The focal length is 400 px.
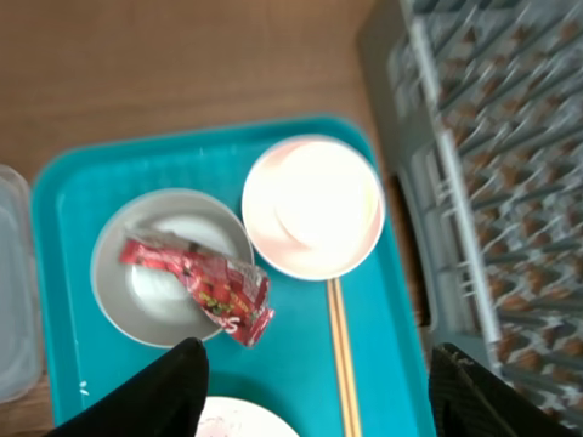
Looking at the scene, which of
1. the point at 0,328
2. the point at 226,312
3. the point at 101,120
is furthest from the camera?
the point at 101,120

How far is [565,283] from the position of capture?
14.57 inches

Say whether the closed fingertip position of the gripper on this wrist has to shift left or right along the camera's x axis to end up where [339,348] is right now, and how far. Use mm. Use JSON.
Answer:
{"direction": "right", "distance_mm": 38}

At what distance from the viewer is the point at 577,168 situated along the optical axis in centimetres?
39.1

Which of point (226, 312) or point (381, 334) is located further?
point (381, 334)

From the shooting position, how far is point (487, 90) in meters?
0.40

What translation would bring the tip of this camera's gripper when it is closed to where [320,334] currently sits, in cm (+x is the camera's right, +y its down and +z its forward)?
(2.0, 7.1, 26.0)

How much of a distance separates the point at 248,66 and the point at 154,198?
16.8 cm

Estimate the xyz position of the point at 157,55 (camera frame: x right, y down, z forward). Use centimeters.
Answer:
(-12.7, -15.6, 38.6)

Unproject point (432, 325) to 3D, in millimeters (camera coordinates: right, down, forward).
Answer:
(127, 96, 344)

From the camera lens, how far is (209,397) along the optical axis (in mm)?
324

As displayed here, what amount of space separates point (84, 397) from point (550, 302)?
0.43 metres

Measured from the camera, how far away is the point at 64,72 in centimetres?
37.5

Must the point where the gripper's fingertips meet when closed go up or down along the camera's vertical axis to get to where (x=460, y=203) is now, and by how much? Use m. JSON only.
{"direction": "up", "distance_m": 0.045}

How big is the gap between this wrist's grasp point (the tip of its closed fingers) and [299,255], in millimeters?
219

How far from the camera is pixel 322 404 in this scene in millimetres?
346

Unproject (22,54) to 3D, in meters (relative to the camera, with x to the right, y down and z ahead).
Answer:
(-0.244, -0.150, 0.375)

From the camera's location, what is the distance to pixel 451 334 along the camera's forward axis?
0.32 metres

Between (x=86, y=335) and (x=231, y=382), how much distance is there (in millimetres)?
126

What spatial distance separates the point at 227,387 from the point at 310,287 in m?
0.11

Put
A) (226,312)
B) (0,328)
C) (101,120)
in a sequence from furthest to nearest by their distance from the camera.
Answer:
(101,120) → (0,328) → (226,312)

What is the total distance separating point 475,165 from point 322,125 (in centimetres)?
16.2

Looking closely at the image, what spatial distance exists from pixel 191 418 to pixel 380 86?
0.35m

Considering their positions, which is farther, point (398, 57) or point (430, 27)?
point (430, 27)

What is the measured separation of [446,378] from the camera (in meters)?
0.08

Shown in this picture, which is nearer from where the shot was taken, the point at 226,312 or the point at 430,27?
the point at 226,312

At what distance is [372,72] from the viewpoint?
387 mm
